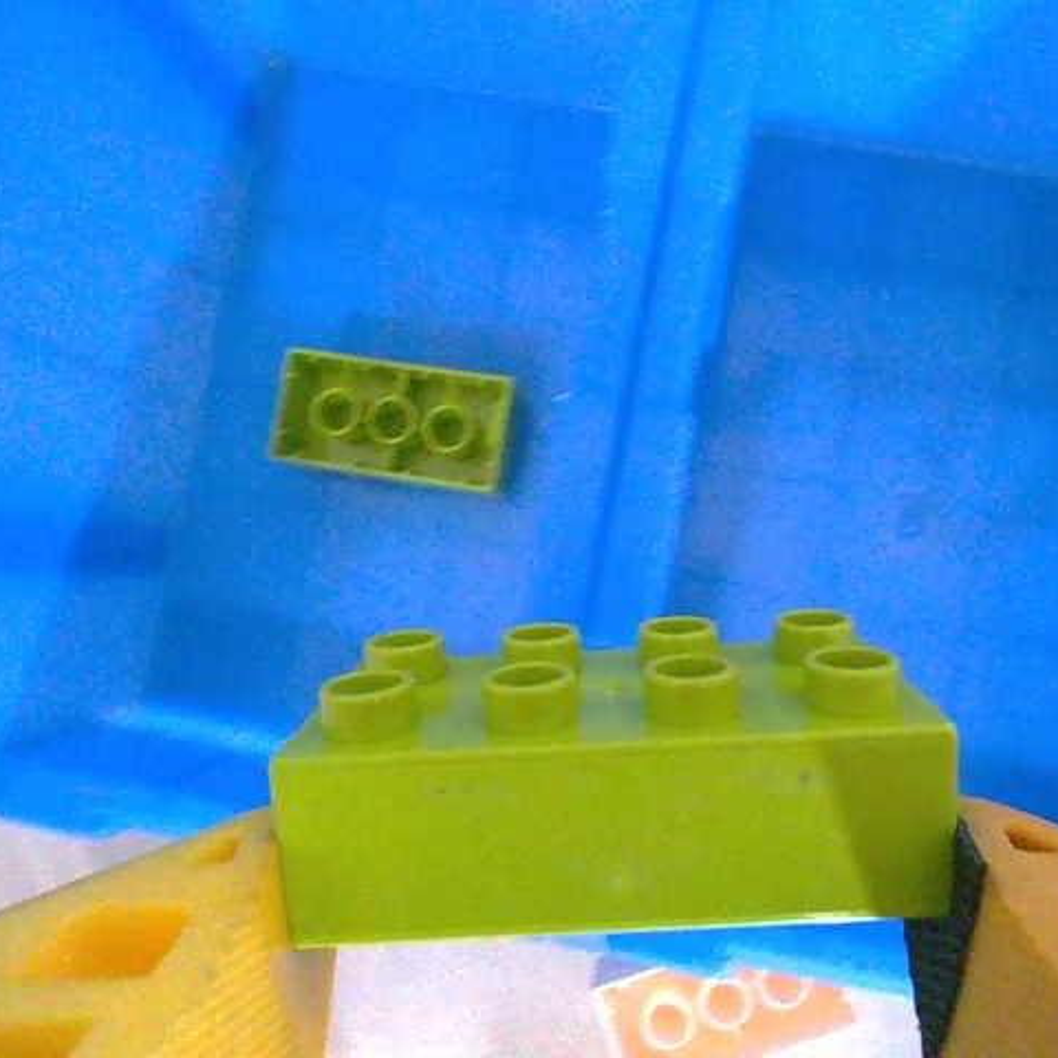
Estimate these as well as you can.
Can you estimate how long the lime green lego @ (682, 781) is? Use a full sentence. End to end, the lime green lego @ (682, 781) spans about 6.1cm.
